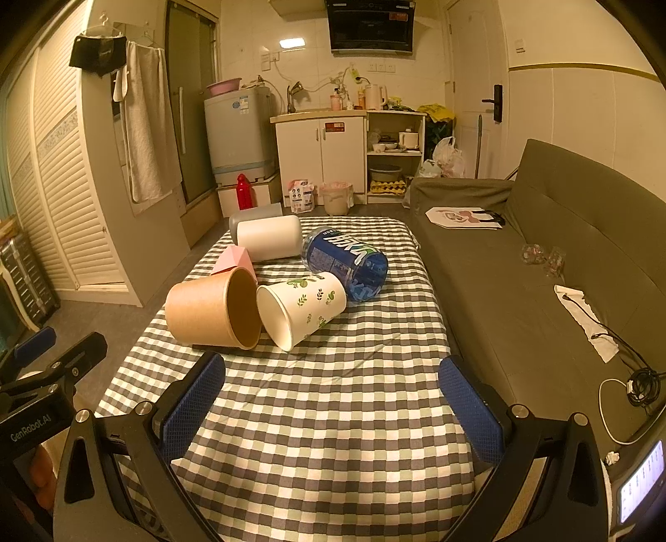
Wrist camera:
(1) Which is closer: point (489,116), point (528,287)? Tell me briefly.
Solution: Point (528,287).
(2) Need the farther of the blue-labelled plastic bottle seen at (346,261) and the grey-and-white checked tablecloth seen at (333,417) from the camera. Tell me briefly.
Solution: That would be the blue-labelled plastic bottle.
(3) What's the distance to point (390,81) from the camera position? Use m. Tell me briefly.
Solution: Maybe 1.745 m.
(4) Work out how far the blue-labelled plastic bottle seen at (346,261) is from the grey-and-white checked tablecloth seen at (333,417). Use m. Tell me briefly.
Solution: ~0.169 m
